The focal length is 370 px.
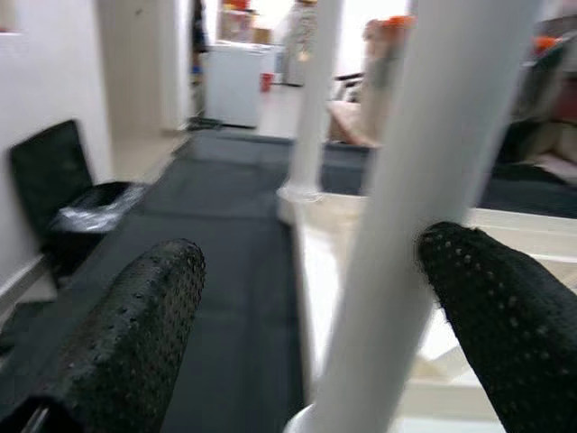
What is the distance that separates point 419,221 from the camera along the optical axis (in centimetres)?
10.1

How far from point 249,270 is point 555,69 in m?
0.938

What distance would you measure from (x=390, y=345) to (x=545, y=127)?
42.15 inches

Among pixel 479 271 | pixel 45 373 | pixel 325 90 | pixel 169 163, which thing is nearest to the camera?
pixel 45 373

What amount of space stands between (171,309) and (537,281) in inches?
2.82

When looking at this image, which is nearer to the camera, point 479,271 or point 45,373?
point 45,373

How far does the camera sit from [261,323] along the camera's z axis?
0.998ft

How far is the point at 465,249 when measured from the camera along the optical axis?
3.22 inches

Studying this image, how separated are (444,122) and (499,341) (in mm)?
53

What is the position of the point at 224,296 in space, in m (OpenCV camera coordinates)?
(-0.061, 0.072, 0.329)

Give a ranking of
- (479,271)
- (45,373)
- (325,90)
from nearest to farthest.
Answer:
(45,373) → (479,271) → (325,90)

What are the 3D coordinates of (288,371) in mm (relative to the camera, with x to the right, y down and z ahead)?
(-3, 112, 265)

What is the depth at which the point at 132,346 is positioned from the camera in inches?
2.39

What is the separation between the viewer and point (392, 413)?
13.4 cm

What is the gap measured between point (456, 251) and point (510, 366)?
26 mm

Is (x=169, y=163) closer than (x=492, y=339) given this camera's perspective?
No

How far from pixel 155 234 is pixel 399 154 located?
364mm

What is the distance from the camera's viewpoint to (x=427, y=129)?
0.095 m

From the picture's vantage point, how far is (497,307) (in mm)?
70

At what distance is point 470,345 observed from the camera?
0.257ft

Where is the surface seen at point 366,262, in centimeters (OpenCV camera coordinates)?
(2.3, 1.4, 11.2)

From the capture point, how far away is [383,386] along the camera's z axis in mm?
124

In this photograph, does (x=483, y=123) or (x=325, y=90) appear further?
(x=325, y=90)
